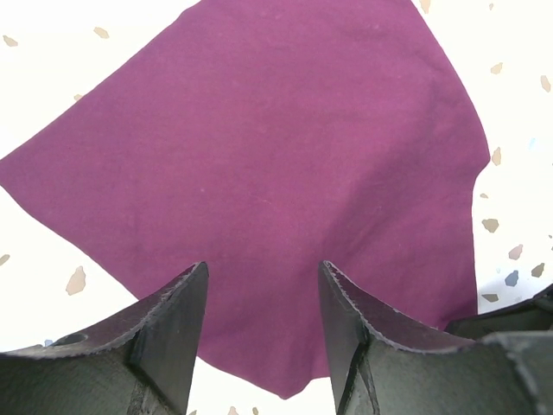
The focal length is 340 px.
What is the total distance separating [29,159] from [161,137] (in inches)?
3.02

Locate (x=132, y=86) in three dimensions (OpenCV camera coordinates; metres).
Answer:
(-0.094, -0.078, 0.211)

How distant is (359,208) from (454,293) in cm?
14.1

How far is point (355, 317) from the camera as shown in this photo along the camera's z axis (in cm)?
8.5

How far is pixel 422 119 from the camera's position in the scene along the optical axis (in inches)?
9.98

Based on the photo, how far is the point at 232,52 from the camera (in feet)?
0.74

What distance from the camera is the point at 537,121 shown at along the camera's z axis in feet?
1.14

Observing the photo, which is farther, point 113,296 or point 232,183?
point 113,296

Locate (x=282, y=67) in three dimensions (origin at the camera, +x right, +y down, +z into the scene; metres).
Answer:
(0.001, -0.099, 0.231)

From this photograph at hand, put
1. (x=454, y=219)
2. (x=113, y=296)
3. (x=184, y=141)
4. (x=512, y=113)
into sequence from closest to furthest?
1. (x=184, y=141)
2. (x=113, y=296)
3. (x=454, y=219)
4. (x=512, y=113)

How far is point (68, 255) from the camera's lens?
251 millimetres

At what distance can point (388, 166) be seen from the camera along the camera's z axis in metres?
0.25

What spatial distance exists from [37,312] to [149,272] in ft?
0.36

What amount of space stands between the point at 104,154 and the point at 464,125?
0.27 metres

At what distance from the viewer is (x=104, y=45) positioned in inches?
10.58

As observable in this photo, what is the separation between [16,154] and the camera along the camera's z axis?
19.8 cm

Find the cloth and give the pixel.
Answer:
(259, 164)

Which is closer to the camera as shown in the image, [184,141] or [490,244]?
[184,141]
